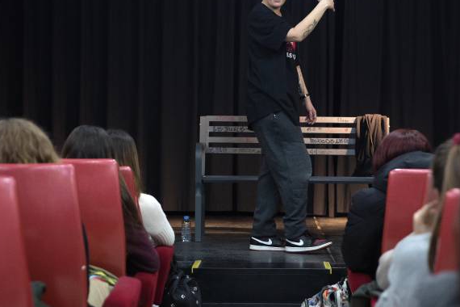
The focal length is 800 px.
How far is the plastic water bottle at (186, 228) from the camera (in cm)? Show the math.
Edges: (186, 215), (186, 242)
True size ≈ 17.8 cm
Size in pixels = 242 - 215 = 27 px
Depth = focal length * true size / size in pixels = 800 * 17.8 / 27 = 527.4 cm
